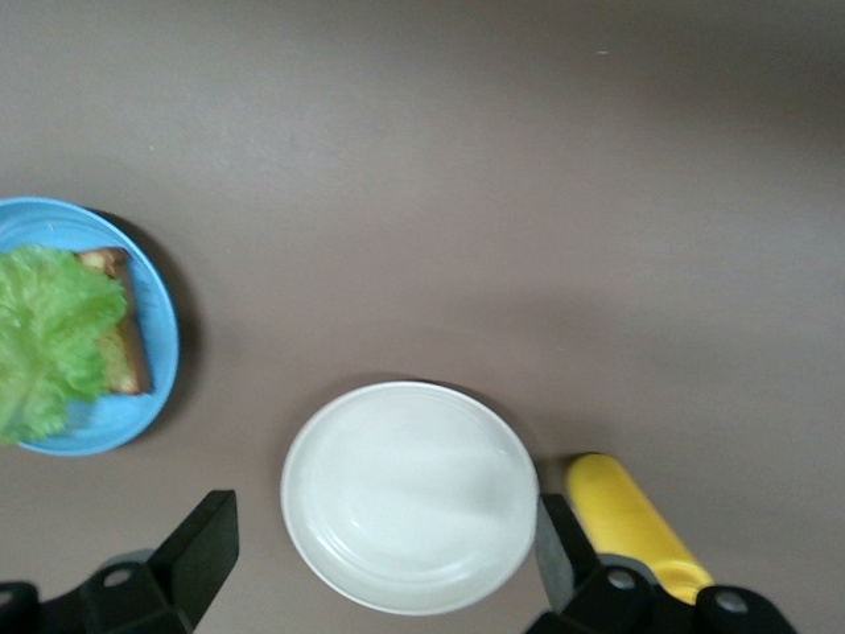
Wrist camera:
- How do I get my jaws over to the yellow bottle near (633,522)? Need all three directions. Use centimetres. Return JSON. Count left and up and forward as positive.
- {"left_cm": -14.0, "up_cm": -8.3, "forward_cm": 14.0}
